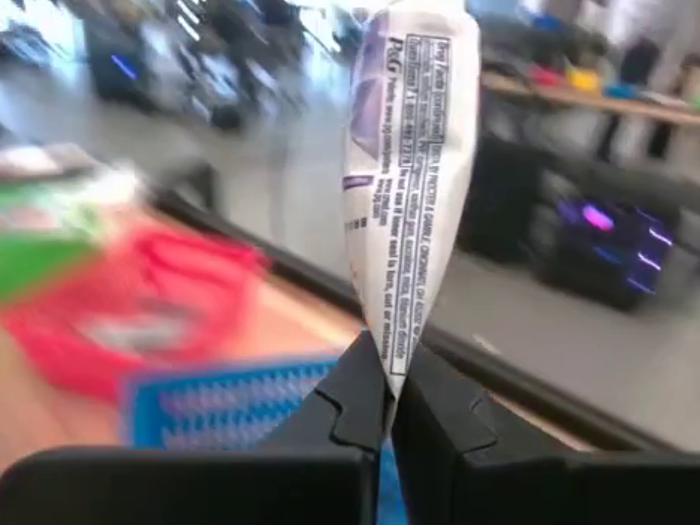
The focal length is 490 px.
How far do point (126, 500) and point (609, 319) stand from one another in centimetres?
241.4

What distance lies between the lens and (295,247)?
2.436 m

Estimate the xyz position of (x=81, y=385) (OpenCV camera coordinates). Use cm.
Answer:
(-16.7, 7.6, 29.7)

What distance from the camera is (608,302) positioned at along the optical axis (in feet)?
7.404

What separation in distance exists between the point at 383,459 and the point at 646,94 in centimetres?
258.2

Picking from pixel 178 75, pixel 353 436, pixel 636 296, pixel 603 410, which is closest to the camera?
pixel 353 436

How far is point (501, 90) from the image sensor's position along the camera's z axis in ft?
8.275

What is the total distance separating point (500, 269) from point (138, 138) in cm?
282.6

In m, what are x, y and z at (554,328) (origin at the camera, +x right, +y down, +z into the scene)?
(0.852, 0.275, 2.025)

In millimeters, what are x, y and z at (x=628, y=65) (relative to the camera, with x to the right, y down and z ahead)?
(1458, -1031, 2532)

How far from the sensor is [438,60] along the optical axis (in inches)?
3.71

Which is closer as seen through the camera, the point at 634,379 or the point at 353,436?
the point at 353,436

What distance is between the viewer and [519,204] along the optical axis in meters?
2.390

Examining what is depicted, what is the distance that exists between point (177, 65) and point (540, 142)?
2955 millimetres

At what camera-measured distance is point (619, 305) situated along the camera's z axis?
2.234 metres

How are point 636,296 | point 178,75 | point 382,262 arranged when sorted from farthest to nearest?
point 178,75 > point 636,296 > point 382,262

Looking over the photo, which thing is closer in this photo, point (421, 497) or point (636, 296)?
point (421, 497)

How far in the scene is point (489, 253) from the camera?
8.206ft

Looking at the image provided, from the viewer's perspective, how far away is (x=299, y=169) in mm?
3530

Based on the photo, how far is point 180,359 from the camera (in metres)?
0.281

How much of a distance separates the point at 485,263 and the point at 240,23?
2.811m

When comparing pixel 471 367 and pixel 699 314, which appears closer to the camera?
pixel 471 367

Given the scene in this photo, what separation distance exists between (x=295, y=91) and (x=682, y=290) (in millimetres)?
3185
